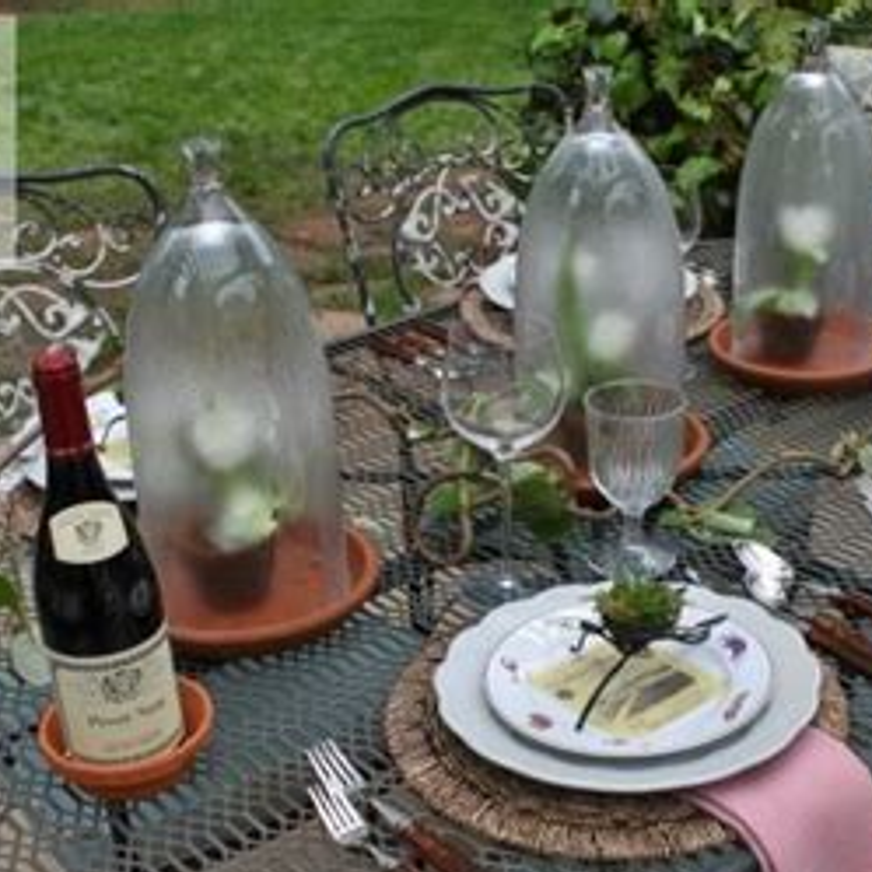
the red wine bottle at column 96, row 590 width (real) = 9 centimetres
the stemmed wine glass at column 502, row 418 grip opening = 9 centimetres
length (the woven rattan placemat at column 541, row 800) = 33 centimetres
